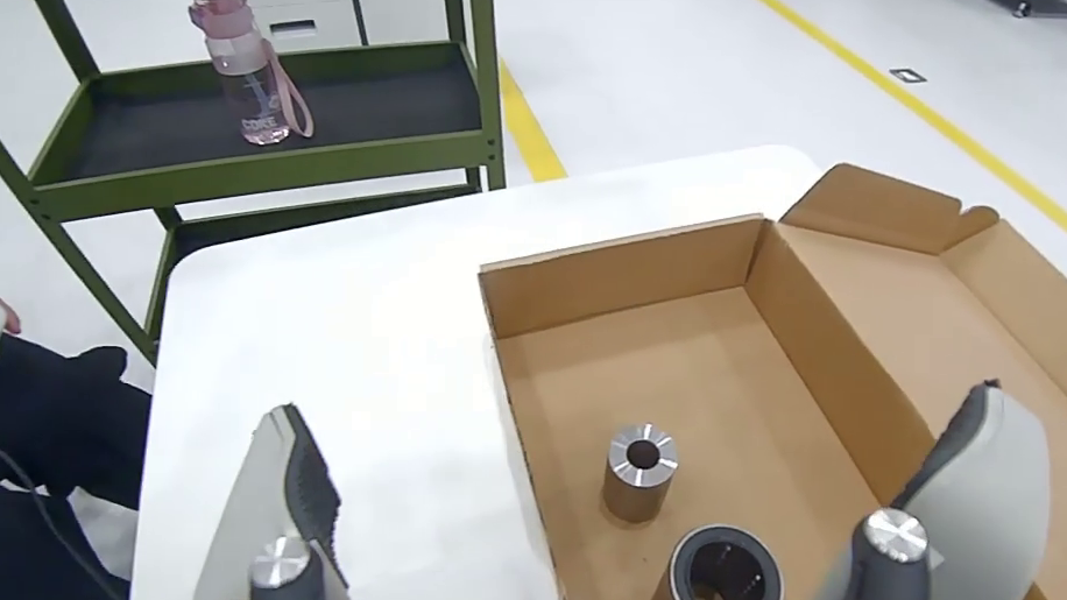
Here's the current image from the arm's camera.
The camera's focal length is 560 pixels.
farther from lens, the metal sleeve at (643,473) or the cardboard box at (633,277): the cardboard box
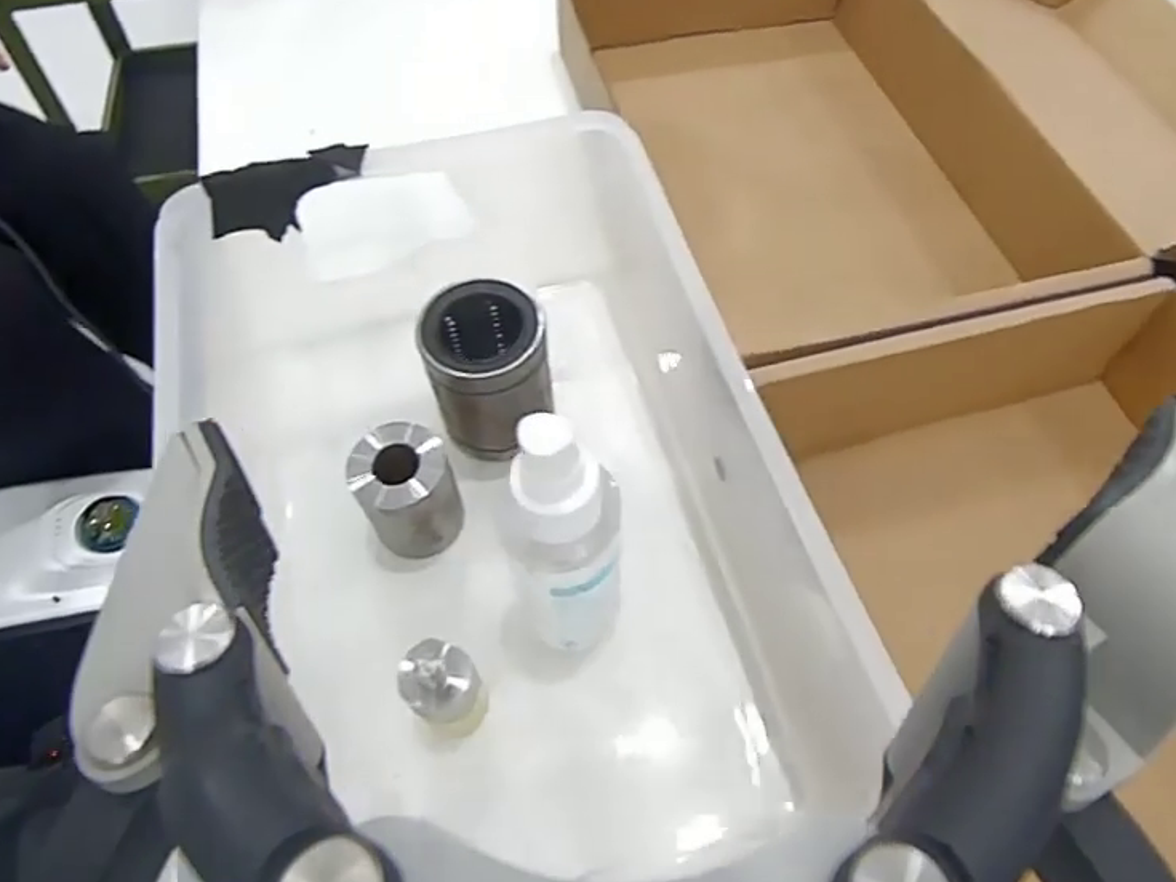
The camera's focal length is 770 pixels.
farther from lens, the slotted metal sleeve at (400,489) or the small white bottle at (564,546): the slotted metal sleeve
